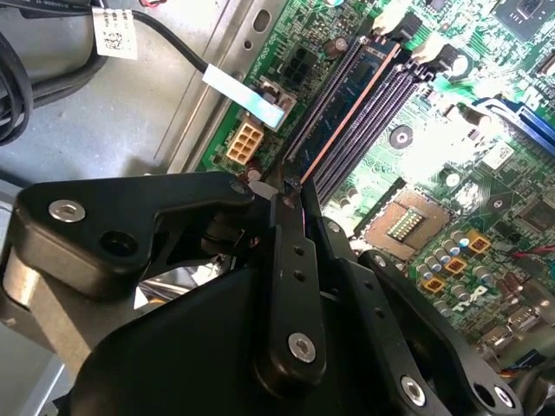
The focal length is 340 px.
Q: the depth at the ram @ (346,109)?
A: 15.7 cm.
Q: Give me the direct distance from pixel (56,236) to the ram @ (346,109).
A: 12.9 cm.
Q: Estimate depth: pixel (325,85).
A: 15.4 cm.
